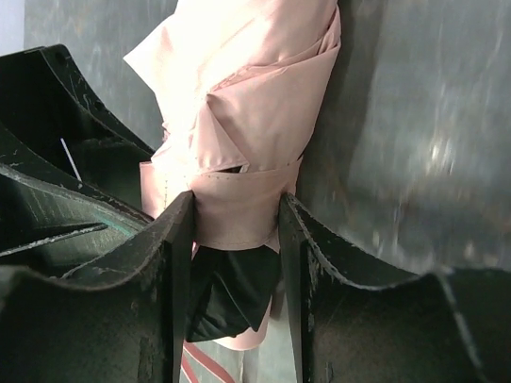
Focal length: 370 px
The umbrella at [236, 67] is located 5.3 cm from the end effector's fingertips.
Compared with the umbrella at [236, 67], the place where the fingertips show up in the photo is lower.
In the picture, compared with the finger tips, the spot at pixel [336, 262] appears lower.
